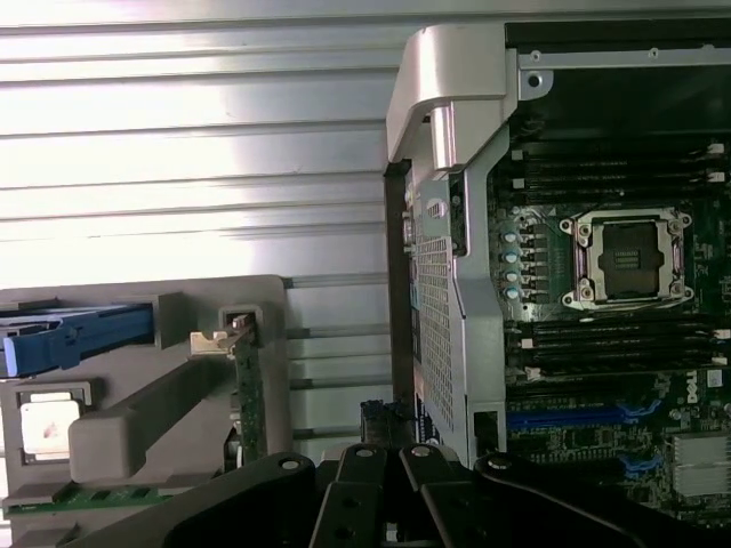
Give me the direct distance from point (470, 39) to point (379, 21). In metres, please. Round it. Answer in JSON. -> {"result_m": 0.20}
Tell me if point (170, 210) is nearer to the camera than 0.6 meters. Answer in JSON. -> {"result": true}
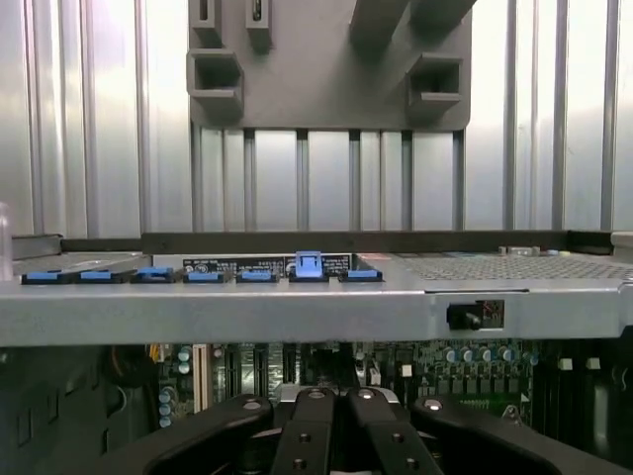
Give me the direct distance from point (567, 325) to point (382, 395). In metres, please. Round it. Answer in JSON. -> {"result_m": 0.07}
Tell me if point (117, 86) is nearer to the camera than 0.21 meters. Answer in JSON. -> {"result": false}
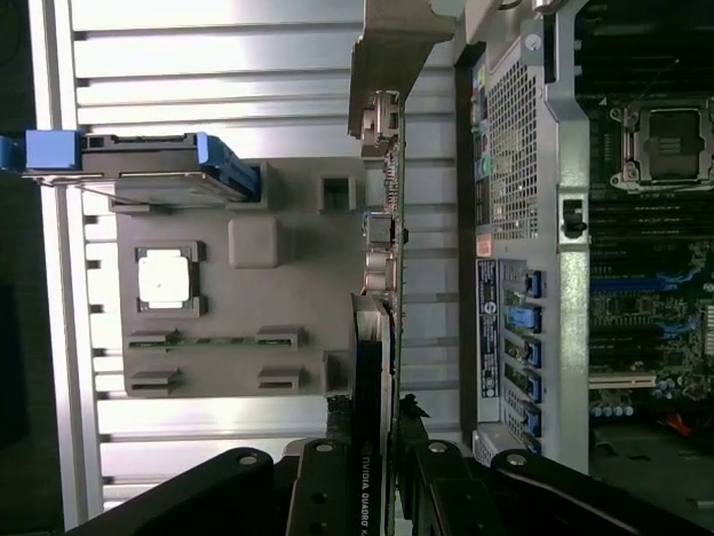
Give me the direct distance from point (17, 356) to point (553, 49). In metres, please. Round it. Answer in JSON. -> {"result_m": 1.58}
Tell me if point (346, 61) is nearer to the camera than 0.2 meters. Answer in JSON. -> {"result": false}
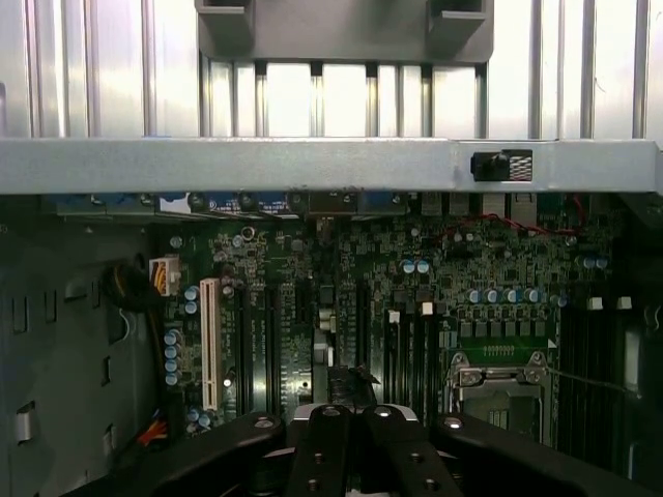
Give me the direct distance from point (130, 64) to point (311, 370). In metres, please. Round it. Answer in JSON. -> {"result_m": 0.25}
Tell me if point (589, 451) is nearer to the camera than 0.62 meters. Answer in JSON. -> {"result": true}
